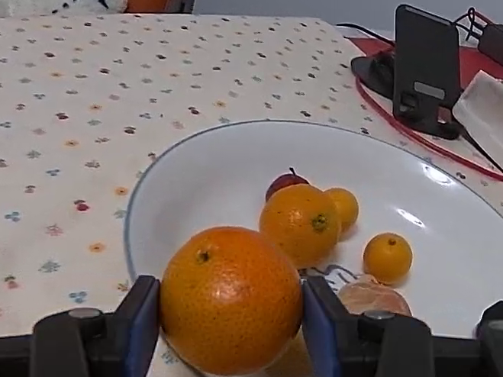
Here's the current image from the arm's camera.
far object the orange seen at <229, 293> vs the small round yellow-brown fruit seen at <385, 256>:
The small round yellow-brown fruit.
range the small round yellow-brown fruit seen at <385, 256> to the orange seen at <229, 293>:
15.3 centimeters.
the orange seen at <229, 293> aperture needed:
3.6 centimeters.
